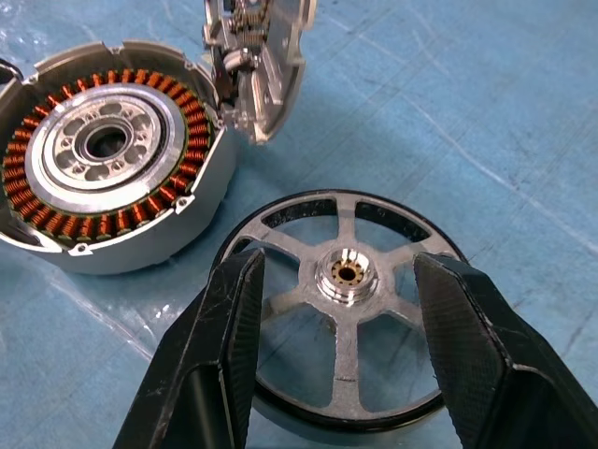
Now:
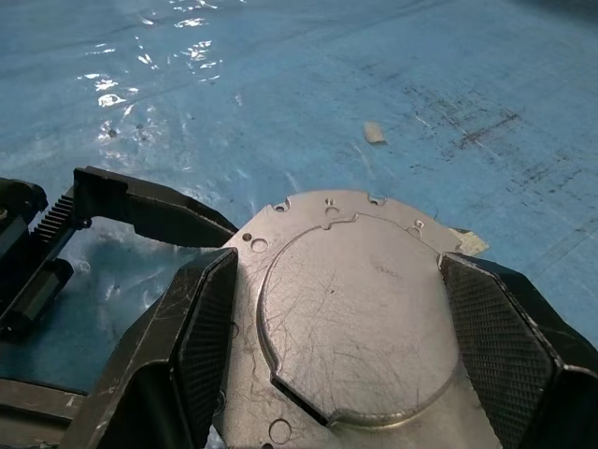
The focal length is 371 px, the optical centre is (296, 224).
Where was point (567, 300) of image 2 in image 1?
[324, 89]
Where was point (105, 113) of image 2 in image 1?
out of view
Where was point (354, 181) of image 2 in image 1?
[150, 24]
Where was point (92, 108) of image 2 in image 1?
out of view
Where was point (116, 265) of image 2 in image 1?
out of view
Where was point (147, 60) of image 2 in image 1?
out of view
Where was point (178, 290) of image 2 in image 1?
on the gripper
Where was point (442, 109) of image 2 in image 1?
out of view
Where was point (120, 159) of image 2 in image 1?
out of view
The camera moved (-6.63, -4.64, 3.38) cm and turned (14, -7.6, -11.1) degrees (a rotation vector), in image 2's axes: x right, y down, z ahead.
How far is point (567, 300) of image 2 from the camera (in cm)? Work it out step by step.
In image 1: (324, 89)
Lens distortion: small
With the camera's turn undone = (324, 89) rotated by (-14, 7.6, 11.1) degrees = (388, 195)
Shift in x = 388 − 567 = -179 px
Pixels from centre = 388 − 296 = 92 px
Depth = (focal length × move right − pixels from centre × move ahead) ÷ shift = (371 × (-6.63) − 92 × 3.38) ÷ (-179) = (-2459.73 − 310.96) ÷ (-179) = -2770.69 ÷ (-179) = 15.5 cm
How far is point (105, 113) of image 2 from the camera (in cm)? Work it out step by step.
In image 1: out of view, so can't triangulate
Estimated depth ≈ 25.6 cm
